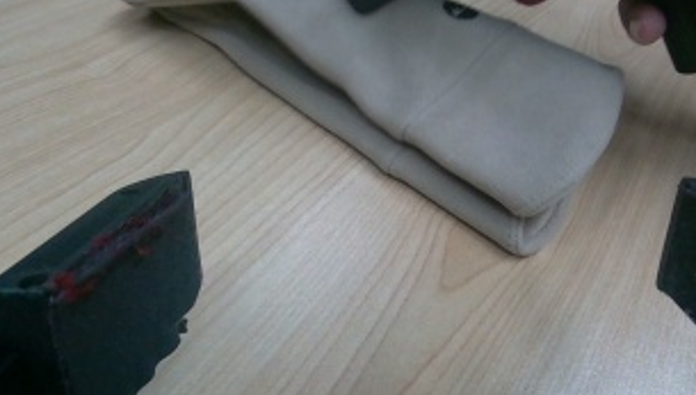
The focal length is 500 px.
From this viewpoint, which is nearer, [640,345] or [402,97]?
[640,345]

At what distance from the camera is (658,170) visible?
0.192m

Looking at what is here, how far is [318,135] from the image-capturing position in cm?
20.1

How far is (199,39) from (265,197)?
0.380ft

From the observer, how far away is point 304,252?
0.162 metres

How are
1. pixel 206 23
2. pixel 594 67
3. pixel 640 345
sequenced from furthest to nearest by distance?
pixel 206 23
pixel 594 67
pixel 640 345

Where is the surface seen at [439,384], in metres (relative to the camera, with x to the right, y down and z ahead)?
(0.025, 0.050, 0.133)

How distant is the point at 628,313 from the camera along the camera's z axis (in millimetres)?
148

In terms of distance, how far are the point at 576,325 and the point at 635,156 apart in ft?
0.302

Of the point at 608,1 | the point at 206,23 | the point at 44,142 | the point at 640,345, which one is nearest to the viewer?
the point at 640,345

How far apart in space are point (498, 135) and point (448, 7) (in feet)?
0.191

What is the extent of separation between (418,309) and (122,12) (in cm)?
22.7

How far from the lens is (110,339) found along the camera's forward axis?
0.068 metres

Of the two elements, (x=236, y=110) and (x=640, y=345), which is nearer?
(x=640, y=345)

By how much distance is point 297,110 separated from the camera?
0.212 meters

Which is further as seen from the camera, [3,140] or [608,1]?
[608,1]

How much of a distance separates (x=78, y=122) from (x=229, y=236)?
8.9 centimetres

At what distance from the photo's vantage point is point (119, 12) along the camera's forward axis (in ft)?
0.874

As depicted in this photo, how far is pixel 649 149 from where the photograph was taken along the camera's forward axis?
0.200m

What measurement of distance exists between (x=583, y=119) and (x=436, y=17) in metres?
0.067

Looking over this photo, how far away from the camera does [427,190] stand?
177mm

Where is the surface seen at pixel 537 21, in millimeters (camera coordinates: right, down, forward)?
(109, -101, 272)

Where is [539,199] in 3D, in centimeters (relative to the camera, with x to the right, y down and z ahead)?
(6.1, 0.1, 15.4)
